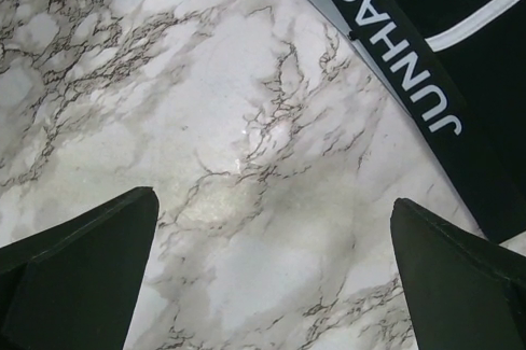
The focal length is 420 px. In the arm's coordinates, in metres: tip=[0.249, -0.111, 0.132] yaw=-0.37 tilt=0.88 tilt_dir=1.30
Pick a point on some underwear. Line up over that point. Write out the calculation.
Underwear: at (495, 1)
Going straight down, the gripper lands at: (295, 187)
Gap right in the picture ≈ 0.119 m
Gap up in the picture ≈ 0.109 m
Picture right, in the arm's axes = (cos(yaw), sin(yaw)) = (cos(-0.37), sin(-0.37)) = (0.932, -0.362)
Picture up, in the arm's axes = (-sin(yaw), cos(yaw)) = (0.362, 0.932)
Move = gap right × picture right + gap up × picture up = 0.119 × (0.932, -0.362) + 0.109 × (0.362, 0.932) = (0.150, 0.059) m
New position = tip + move = (0.249, -0.111) + (0.150, 0.059) = (0.399, -0.052) m
Length of the move = √(0.150² + 0.059²) = 0.161 m
Lined up already (within 0.02 m)? 0.161 ≥ 0.02, so no
